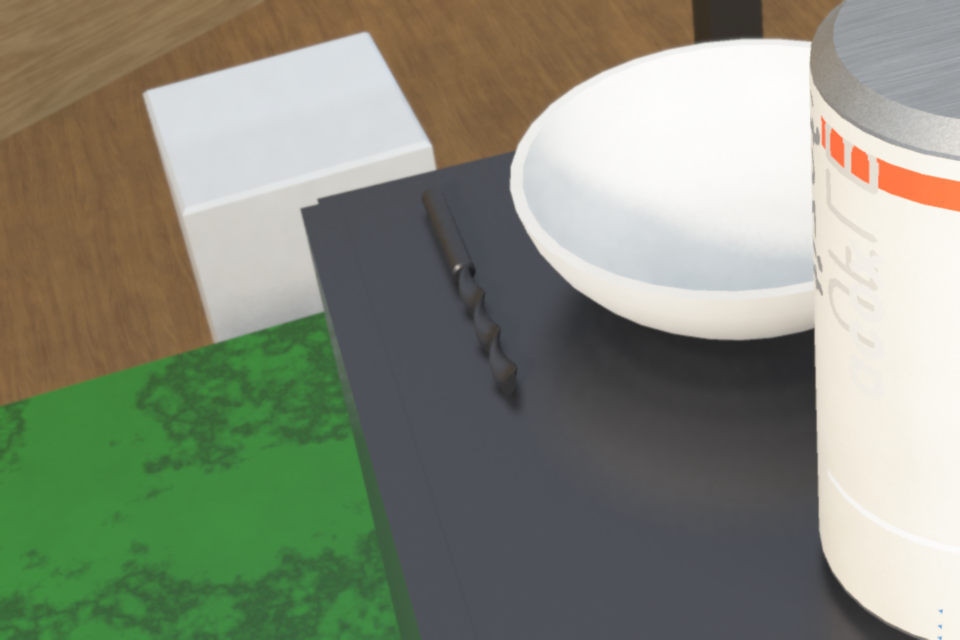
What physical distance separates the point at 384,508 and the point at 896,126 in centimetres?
16.7

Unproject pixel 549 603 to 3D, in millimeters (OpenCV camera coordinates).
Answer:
(15, 59, 382)

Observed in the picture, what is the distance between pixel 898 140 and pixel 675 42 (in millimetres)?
2578

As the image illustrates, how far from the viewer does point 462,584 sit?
1.277 ft

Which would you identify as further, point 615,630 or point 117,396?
point 117,396

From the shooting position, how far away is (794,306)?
40.3 cm

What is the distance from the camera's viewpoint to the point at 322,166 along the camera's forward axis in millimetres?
1431

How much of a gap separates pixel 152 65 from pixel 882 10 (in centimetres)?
276.4

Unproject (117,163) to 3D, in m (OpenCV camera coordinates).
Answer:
(-0.548, -0.236, 2.763)

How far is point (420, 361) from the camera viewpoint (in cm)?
45.0

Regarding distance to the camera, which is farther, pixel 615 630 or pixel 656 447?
pixel 656 447

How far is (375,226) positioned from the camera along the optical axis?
1.633 feet

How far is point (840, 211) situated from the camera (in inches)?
12.23

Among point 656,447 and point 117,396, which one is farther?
point 117,396

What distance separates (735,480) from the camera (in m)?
0.40

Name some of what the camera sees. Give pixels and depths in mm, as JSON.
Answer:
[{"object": "bowl", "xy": [681, 189], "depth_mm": 483}]

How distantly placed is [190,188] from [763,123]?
3.257ft

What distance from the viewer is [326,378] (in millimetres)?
944
